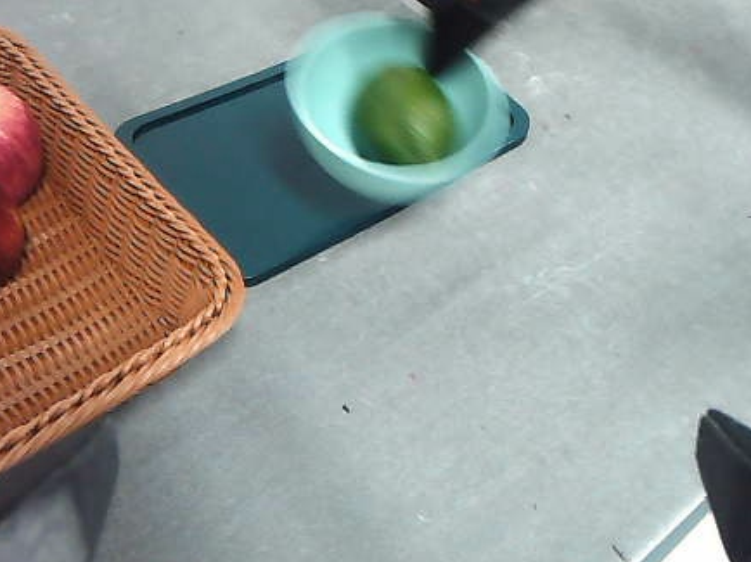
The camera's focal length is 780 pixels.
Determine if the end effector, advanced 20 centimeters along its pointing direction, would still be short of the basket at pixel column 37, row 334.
Yes
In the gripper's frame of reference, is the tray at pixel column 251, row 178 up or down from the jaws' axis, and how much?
Down: 7.0 centimeters
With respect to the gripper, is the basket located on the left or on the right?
Left
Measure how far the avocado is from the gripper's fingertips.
39.7 centimeters
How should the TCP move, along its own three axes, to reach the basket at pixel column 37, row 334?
Left: 20.4 centimeters, down: 12.4 centimeters, forward: 28.0 centimeters
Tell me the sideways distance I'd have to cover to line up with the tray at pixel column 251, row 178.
Left: 10.8 centimeters
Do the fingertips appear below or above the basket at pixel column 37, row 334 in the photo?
Below
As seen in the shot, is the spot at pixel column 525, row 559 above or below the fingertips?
Below
